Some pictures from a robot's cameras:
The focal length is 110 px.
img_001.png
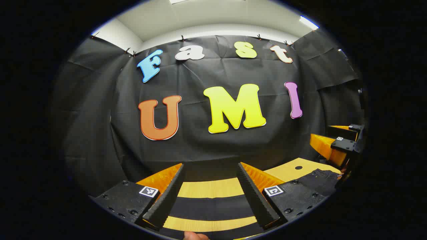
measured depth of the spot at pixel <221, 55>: 25.1 inches
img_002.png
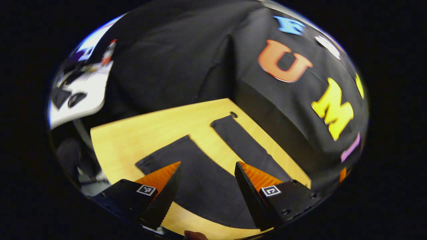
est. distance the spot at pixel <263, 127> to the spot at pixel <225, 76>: 17.5 inches
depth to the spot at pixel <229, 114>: 20.2 inches
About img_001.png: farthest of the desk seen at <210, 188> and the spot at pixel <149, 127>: the spot at pixel <149, 127>
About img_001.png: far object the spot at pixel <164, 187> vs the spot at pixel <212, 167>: the spot at pixel <212, 167>
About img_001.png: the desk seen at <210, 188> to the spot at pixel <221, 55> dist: 38.2 inches
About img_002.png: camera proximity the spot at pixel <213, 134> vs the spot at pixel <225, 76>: the spot at pixel <213, 134>
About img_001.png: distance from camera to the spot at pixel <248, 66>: 25.0 inches
